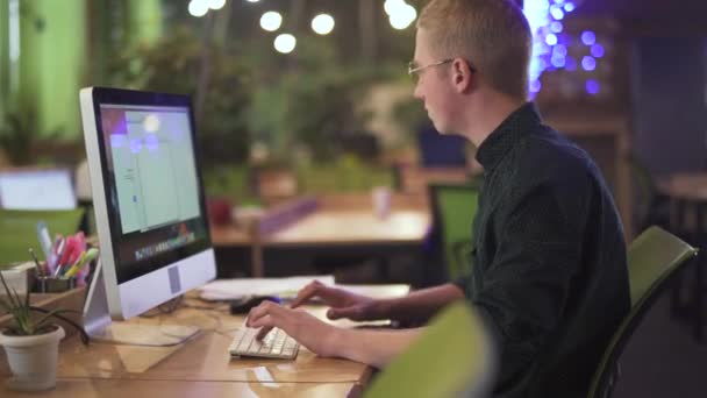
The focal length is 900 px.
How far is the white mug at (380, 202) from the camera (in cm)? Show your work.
Edge pixels: (380, 186), (383, 219)
True size across the line of sight ~ 18.1 cm
Size in pixels = sqrt((383 - 380)**2 + (219 - 186)**2) = 33 px
Depth = focal length * true size / size in pixels = 900 * 18.1 / 33 = 493.6 cm
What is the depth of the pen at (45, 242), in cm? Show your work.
Edge pixels: (38, 221), (50, 256)
True size across the line of sight ~ 8.8 cm
Size in pixels = sqrt((50 - 38)**2 + (256 - 221)**2) = 37 px
Depth = focal length * true size / size in pixels = 900 * 8.8 / 37 = 214.1 cm
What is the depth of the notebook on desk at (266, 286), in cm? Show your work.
Edge pixels: (197, 290), (334, 285)
True size across the line of sight ~ 39.0 cm
Size in pixels = sqrt((334 - 197)**2 + (290 - 285)**2) = 137 px
Depth = focal length * true size / size in pixels = 900 * 39.0 / 137 = 256.2 cm
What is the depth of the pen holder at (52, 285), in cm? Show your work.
Edge pixels: (35, 284), (76, 284)
True size across the line of sight ~ 9.0 cm
Size in pixels = 76 - 35 = 41 px
Depth = focal length * true size / size in pixels = 900 * 9.0 / 41 = 197.6 cm
